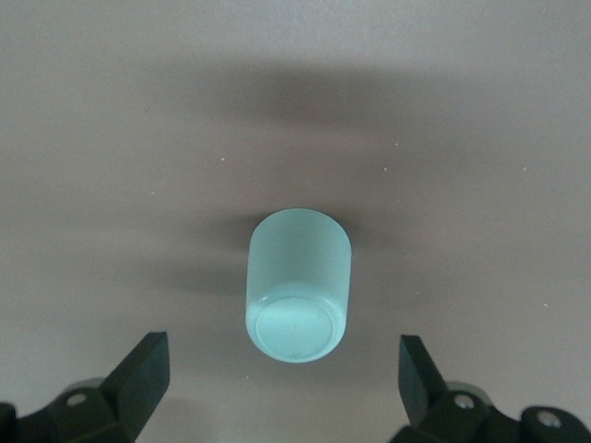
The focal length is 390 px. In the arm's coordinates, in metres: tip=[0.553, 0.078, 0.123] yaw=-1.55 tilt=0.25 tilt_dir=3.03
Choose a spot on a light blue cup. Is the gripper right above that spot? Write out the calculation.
Light blue cup: at (301, 250)
Going straight down, the gripper lands at: (297, 264)
Error right in the image ~ 0.002 m
Error up in the image ~ 0.000 m
Image right, in the arm's axes = (cos(yaw), sin(yaw)) = (cos(-1.55), sin(-1.55)) = (0.021, -1.000)
Image up, in the arm's axes = (-sin(yaw), cos(yaw)) = (1.000, 0.021)
Move = error right * image right + error up * image up = 0.002 * (0.021, -1.000) + 0.000 * (1.000, 0.021) = (0.000, -0.002) m
Target = tip + move = (0.553, 0.078) + (0.000, -0.002) = (0.553, 0.076) m
Distance to move = sqrt(0.000**2 + (-0.002)**2) = 0.002 m
Lined up (within 0.02 m)? 0.002 < 0.02, so yes
